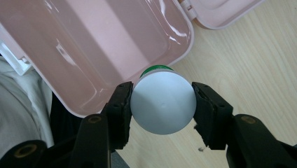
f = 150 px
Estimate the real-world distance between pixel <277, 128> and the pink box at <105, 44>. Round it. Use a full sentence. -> The estimated distance from the pink box at <105, 44> to pixel <277, 128> is 0.38 metres.
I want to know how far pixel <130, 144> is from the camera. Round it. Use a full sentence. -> The camera's distance to pixel <130, 144> comes out to 0.31 metres.
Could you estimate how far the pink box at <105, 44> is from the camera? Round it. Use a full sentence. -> The image puts the pink box at <105, 44> at a depth of 0.27 metres.
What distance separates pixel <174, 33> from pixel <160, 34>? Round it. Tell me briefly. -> Straight-line distance, pixel <174, 33> to pixel <160, 34>: 0.03 metres.
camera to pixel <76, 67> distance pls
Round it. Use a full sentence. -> From where the picture was taken, pixel <76, 67> is about 0.28 metres away.
